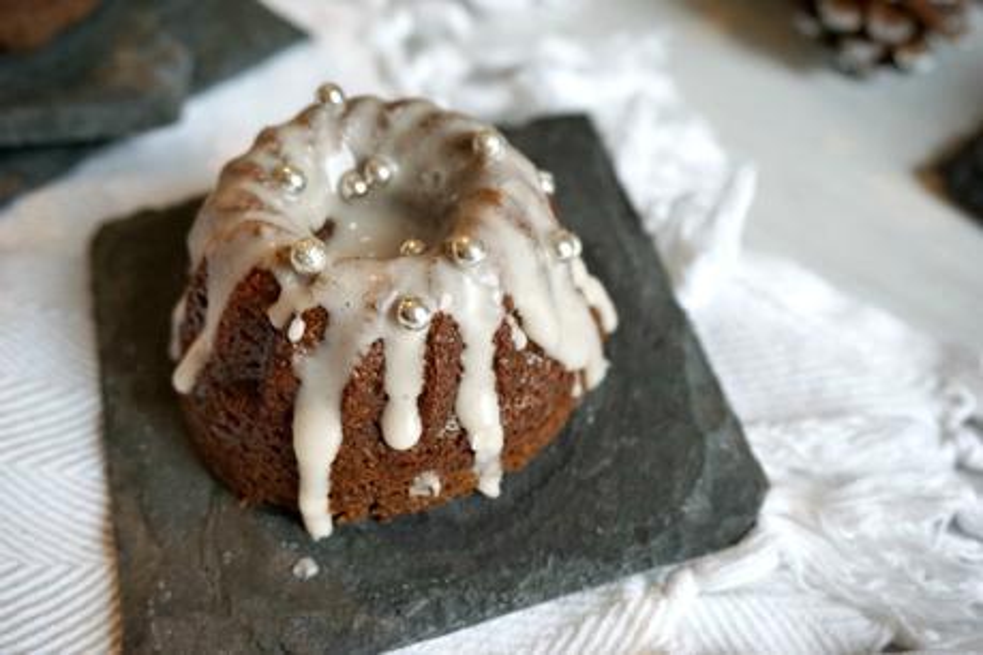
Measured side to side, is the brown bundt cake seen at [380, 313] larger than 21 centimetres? No
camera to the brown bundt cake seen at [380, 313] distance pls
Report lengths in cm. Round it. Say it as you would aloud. Thirty-four centimetres
